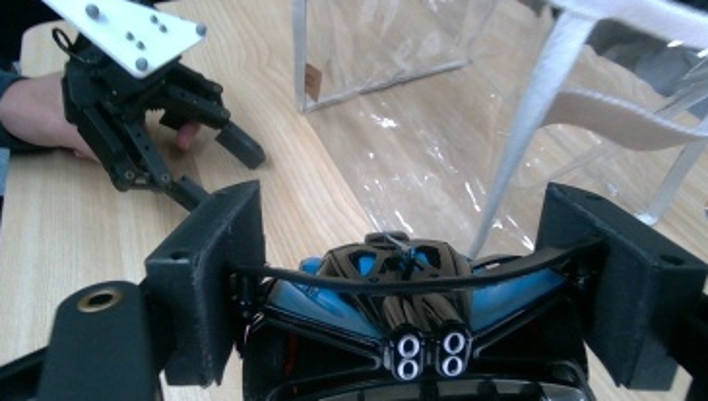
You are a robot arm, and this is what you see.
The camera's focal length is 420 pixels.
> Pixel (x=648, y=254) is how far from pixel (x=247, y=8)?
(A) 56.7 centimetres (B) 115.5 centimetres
A
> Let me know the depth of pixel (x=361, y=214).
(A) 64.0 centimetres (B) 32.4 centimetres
B
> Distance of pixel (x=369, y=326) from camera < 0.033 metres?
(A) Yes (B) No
B
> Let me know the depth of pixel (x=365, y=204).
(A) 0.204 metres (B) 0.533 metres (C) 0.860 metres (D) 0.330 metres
D
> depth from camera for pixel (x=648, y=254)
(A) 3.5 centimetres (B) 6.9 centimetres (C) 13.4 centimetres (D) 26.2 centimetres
B
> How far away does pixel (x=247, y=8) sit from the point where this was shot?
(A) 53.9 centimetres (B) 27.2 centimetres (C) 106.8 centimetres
A
